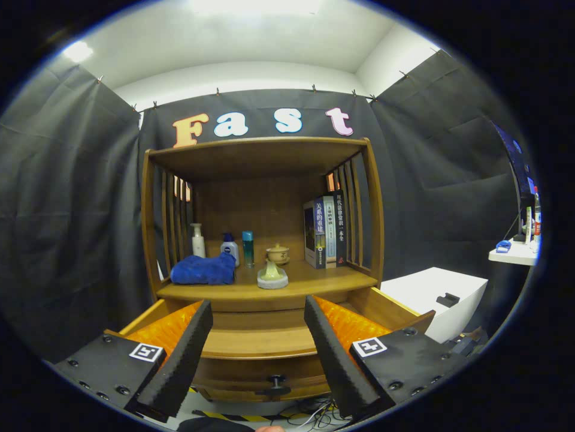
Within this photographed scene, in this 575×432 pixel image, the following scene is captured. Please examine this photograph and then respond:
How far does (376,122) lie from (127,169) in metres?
1.979

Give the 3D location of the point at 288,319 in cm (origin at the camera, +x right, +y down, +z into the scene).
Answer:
(1.3, 31.0, 45.2)

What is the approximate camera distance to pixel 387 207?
125.7 centimetres

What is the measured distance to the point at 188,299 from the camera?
37.0cm

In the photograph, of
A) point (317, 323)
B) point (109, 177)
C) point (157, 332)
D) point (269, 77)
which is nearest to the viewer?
point (157, 332)

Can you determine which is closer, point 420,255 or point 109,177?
point 109,177

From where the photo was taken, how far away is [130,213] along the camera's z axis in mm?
1017

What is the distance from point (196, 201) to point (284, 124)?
919 mm

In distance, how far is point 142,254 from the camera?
105.5 centimetres

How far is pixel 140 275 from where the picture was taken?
0.978 meters

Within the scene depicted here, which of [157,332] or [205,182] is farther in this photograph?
[205,182]

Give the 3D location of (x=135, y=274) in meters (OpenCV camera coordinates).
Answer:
(-0.964, 0.431, 0.927)

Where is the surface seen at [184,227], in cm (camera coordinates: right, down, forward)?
(-36.2, 4.3, 62.4)

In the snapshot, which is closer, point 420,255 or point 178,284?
point 178,284

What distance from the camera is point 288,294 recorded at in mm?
405

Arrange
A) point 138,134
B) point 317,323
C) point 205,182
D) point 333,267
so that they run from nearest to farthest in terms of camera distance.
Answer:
point 317,323
point 333,267
point 205,182
point 138,134

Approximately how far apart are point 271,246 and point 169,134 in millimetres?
1254

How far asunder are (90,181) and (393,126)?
219.2cm

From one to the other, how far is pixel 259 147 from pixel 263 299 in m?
0.417

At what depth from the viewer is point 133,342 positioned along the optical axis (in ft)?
0.170

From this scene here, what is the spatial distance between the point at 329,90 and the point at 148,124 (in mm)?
1611

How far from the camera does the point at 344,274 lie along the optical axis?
0.518m

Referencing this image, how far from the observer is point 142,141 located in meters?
1.156
